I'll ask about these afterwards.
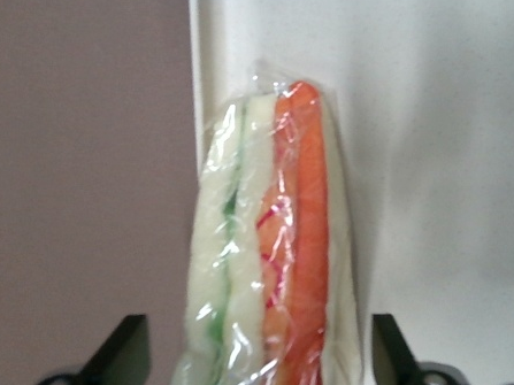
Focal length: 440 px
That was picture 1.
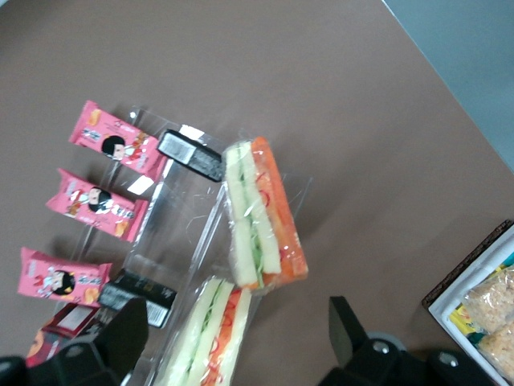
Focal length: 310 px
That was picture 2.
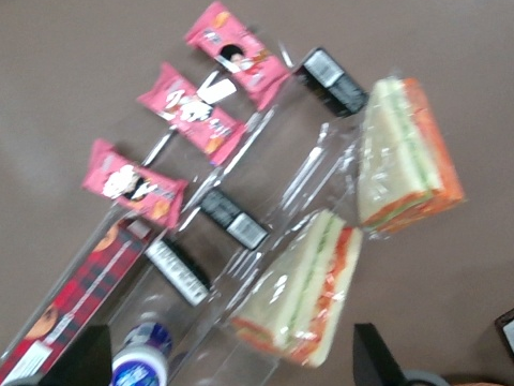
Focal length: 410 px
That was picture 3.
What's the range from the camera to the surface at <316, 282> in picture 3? ~343 mm.
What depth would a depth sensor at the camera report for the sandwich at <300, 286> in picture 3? ~334 mm.
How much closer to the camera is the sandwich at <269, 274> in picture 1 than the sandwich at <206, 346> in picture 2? 130 mm.
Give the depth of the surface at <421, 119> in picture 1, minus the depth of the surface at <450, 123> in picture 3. -405 mm.
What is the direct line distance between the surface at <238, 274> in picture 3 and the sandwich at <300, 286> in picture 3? ~226 mm.
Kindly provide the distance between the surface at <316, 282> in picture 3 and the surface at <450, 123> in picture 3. ~356 mm.
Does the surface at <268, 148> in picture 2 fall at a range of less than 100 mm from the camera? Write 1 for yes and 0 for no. 0
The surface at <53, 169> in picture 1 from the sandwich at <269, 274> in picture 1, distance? ~130 mm.
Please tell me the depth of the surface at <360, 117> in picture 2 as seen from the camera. ~475 mm.
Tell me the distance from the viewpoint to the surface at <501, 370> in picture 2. ~454 mm.
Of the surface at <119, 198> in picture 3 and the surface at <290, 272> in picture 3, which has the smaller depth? The surface at <290, 272> in picture 3.
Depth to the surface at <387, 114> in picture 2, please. ~478 mm.
